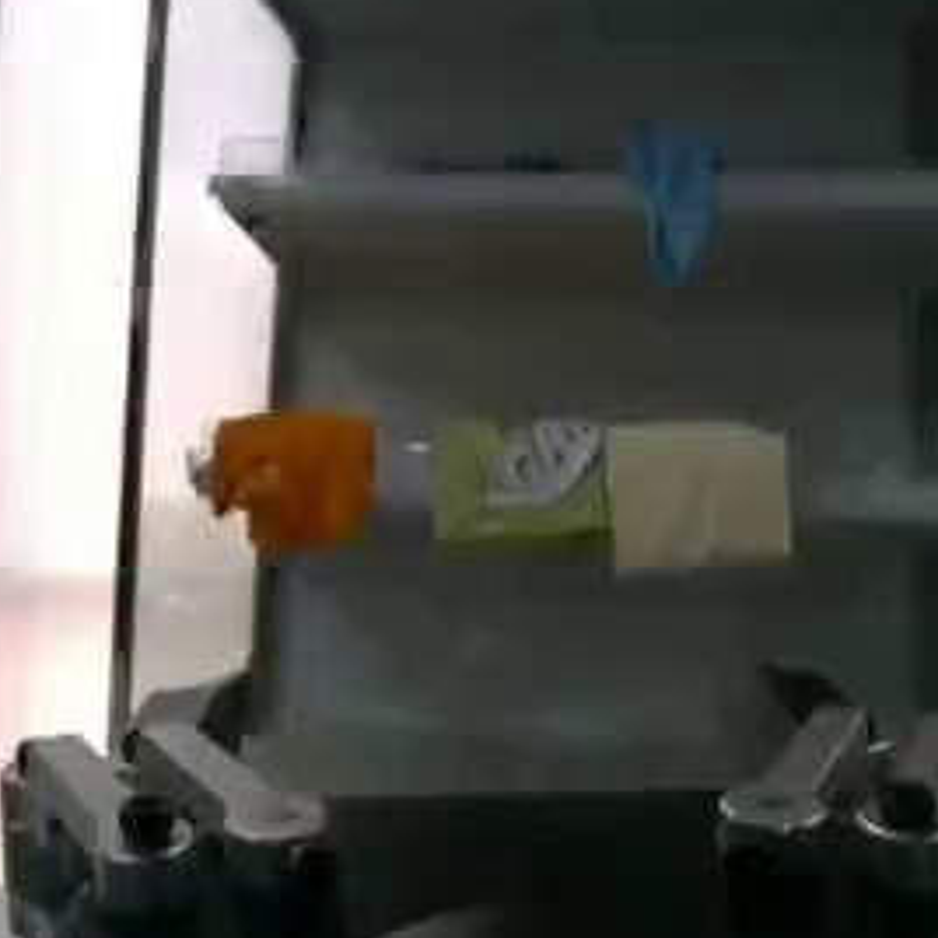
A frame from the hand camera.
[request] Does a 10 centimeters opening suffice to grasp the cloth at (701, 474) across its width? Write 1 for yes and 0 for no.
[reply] 0
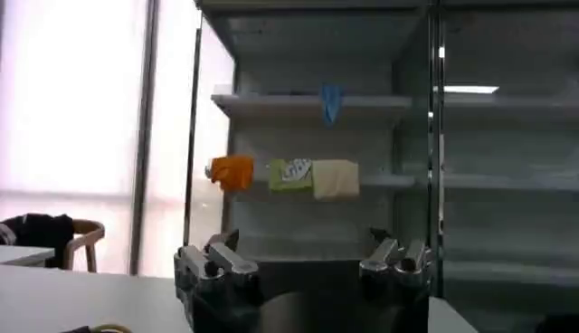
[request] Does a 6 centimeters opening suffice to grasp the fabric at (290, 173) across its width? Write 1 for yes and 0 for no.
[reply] 0
